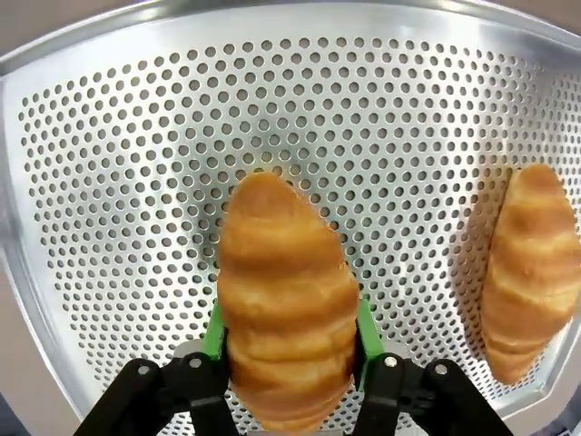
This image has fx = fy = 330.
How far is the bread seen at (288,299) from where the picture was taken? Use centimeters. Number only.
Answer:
10.4
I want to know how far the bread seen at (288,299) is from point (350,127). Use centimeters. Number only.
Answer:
8.1
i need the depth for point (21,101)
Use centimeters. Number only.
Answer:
12.0
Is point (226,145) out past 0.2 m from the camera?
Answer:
no
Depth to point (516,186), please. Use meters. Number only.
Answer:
0.138
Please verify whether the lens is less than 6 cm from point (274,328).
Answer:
no
